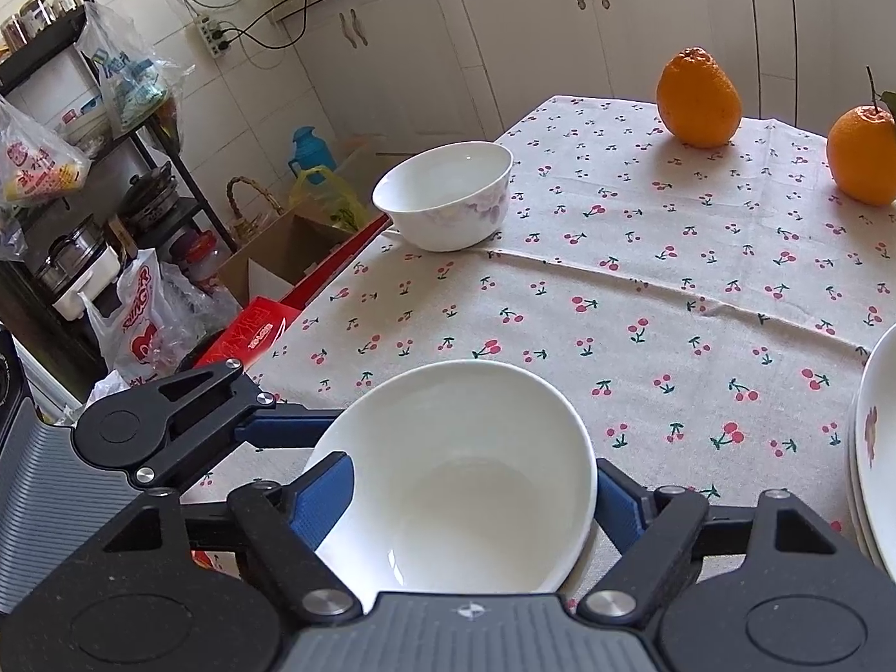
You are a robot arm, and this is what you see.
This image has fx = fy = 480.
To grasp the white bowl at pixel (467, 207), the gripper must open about 0.09 m.
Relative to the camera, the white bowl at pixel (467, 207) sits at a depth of 0.32 m.
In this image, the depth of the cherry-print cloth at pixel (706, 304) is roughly 0.27 m.
